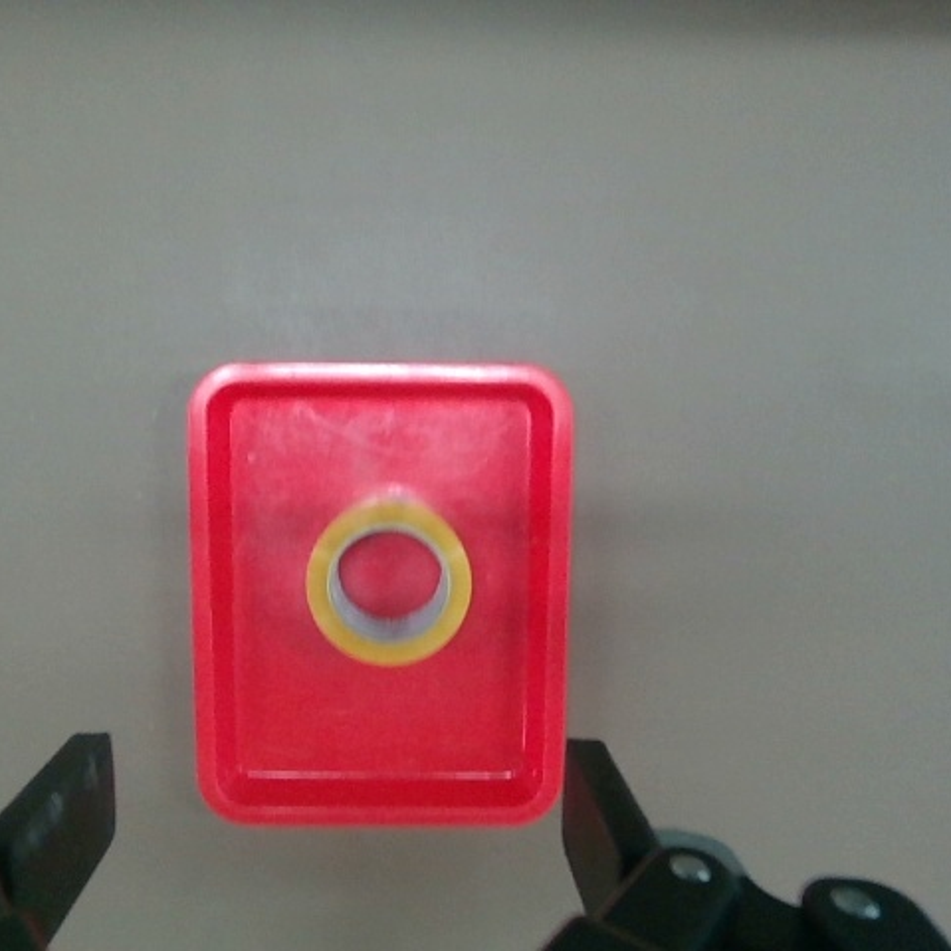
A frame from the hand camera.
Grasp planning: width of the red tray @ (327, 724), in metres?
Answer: Probably around 0.262 meters.
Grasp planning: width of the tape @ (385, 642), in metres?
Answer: Probably around 0.111 meters.
